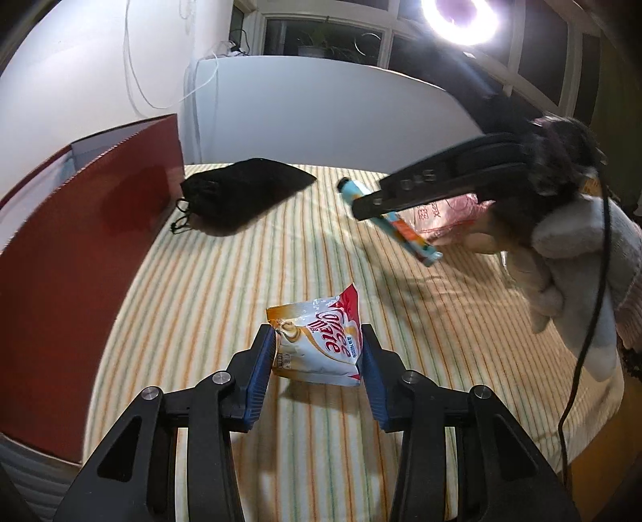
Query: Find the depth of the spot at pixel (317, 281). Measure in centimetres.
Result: It's 18.2 centimeters away.
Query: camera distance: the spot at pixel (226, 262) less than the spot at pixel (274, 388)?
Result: no
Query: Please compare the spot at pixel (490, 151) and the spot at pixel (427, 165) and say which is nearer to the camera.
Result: That would be the spot at pixel (490, 151).
